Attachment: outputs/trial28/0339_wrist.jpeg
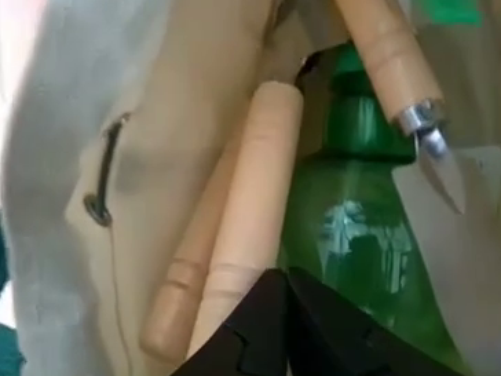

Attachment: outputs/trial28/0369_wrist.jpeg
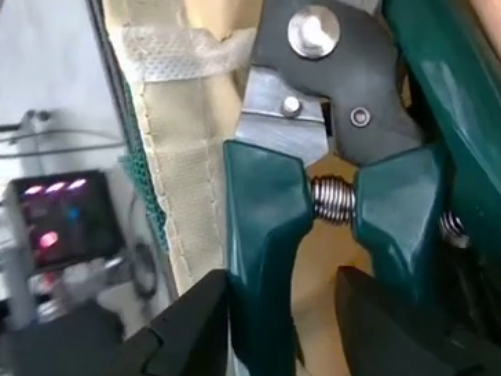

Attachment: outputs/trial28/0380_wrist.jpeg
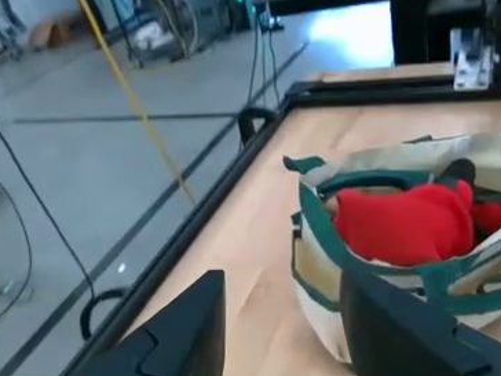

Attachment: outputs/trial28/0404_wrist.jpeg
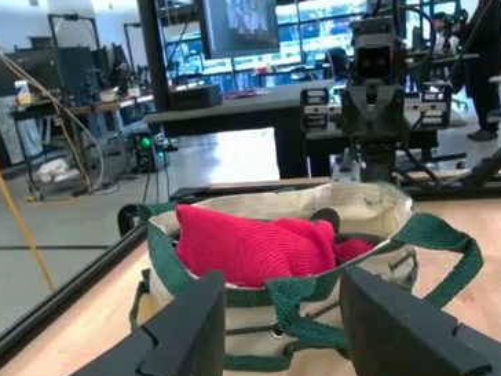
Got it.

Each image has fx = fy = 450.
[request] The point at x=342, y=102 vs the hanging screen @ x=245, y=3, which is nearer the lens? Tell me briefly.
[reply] The point at x=342, y=102, it seems.
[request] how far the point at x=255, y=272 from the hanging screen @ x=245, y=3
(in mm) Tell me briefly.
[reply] Estimated: 1186mm.
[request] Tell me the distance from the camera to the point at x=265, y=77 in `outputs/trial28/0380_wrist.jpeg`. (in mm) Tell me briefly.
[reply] The camera is 3555mm from the point at x=265, y=77 in `outputs/trial28/0380_wrist.jpeg`.
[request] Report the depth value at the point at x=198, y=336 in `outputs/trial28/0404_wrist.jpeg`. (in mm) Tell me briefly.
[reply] It's about 70mm away.
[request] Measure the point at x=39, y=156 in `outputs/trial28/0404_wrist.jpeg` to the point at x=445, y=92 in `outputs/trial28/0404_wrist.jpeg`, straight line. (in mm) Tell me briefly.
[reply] It's about 5237mm.
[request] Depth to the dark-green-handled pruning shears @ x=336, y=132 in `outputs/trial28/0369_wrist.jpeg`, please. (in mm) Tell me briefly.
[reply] The dark-green-handled pruning shears @ x=336, y=132 in `outputs/trial28/0369_wrist.jpeg` sits about 97mm away.
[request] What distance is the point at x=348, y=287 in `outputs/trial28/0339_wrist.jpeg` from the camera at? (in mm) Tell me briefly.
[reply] 121mm or so.
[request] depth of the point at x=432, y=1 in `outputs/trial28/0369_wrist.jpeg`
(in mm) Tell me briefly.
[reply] Depth: 88mm.
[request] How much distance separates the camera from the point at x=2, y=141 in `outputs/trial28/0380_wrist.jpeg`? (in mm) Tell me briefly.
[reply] Looks like 3740mm.
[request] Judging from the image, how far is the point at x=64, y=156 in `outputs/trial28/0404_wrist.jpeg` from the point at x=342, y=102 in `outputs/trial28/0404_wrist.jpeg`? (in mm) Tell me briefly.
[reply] Around 5023mm.
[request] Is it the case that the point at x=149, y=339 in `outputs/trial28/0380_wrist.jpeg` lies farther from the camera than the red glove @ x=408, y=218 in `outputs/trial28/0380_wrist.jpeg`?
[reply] No.
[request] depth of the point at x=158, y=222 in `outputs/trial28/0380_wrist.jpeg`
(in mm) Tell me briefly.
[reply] I'd estimate 2234mm.
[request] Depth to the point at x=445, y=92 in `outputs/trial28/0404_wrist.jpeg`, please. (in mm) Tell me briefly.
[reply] It's about 552mm away.
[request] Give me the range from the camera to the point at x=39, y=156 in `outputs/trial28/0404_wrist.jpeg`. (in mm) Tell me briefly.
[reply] 5051mm or so.
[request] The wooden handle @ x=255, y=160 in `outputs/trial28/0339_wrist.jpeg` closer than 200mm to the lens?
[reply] Yes.
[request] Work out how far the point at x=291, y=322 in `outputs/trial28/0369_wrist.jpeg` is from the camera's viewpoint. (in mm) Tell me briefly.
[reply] I'd say 99mm.
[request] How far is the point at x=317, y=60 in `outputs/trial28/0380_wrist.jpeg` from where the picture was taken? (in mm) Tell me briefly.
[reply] Around 3549mm.
